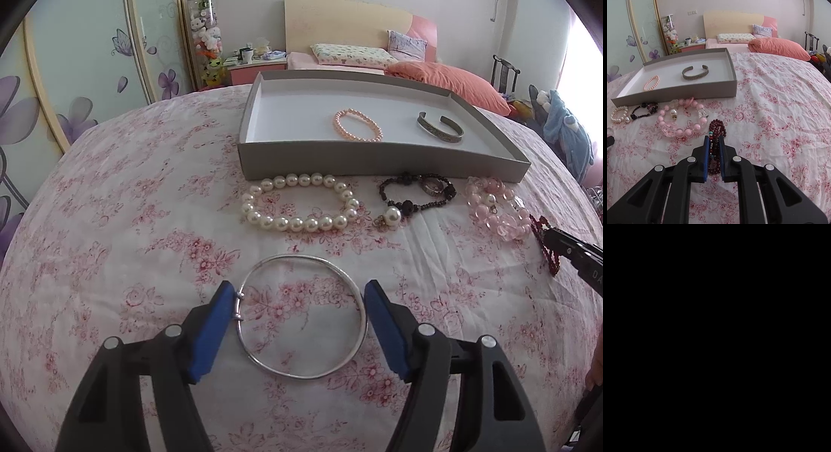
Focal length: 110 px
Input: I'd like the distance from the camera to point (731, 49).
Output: 121 cm
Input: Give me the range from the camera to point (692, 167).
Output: 7 cm
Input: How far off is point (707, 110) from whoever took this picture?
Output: 17 cm
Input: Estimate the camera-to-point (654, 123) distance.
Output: 16 cm
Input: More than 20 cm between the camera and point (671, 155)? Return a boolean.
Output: False
